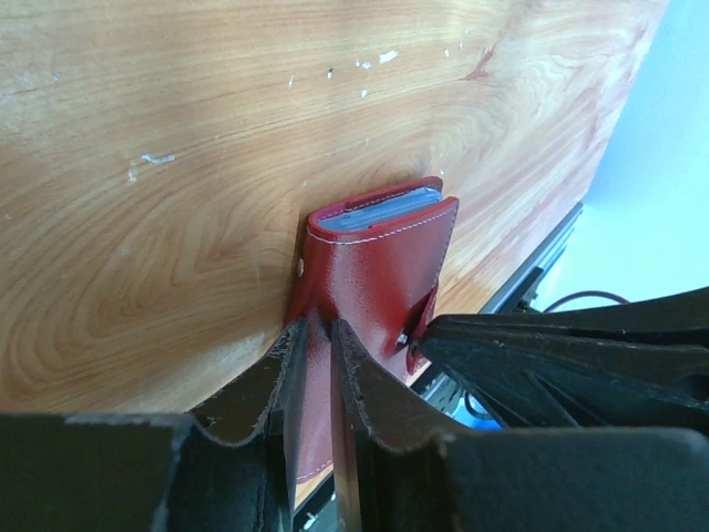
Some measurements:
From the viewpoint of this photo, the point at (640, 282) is 74 cm away.
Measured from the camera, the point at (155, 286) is 10 cm away.
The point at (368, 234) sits 14 cm from the camera.
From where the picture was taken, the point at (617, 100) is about 56 cm away.
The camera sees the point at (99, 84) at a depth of 7 cm.
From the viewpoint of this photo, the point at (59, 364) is 9 cm away.
